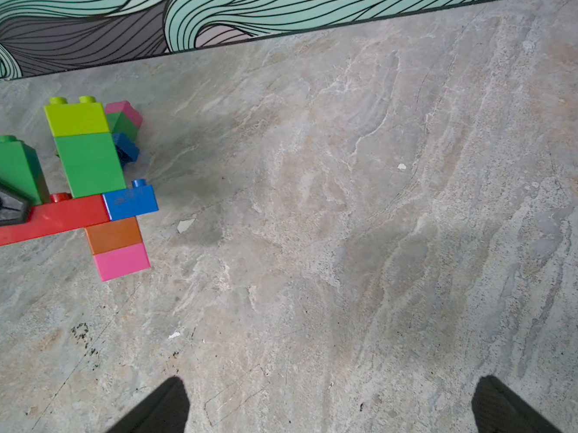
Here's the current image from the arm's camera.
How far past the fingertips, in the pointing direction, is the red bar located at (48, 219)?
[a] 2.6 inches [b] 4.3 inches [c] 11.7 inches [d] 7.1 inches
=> [b] 4.3 inches
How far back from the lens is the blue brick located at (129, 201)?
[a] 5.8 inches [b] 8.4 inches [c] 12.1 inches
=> [b] 8.4 inches
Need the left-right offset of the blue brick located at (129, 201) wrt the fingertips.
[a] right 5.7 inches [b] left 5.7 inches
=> [b] left 5.7 inches
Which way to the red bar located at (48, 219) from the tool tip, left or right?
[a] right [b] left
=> [b] left
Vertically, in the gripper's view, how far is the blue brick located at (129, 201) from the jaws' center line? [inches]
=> up 0.3 inches
